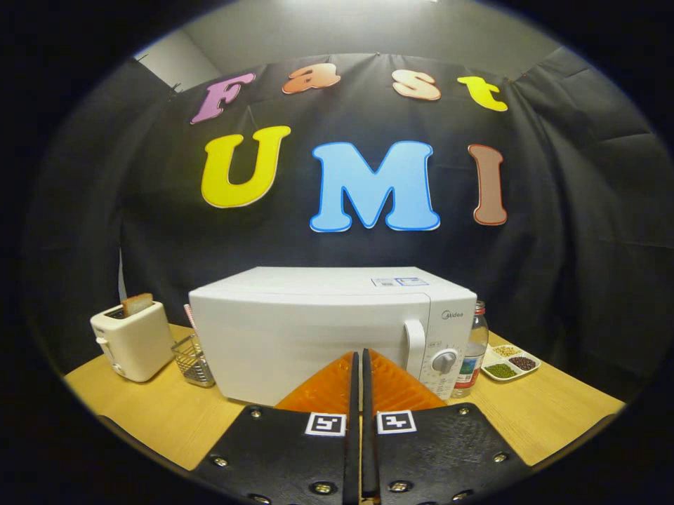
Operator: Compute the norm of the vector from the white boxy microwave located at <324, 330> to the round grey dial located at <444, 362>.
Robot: About 17 cm
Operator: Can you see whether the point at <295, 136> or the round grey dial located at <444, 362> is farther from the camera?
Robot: The point at <295, 136>
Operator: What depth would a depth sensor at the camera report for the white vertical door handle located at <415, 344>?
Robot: About 23 cm
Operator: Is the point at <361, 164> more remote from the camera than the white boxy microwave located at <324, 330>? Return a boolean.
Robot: True
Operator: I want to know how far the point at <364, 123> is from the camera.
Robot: About 60 cm
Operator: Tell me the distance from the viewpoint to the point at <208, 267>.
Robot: About 64 cm
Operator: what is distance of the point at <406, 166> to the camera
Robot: About 58 cm
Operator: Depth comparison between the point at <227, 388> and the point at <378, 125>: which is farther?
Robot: The point at <378, 125>
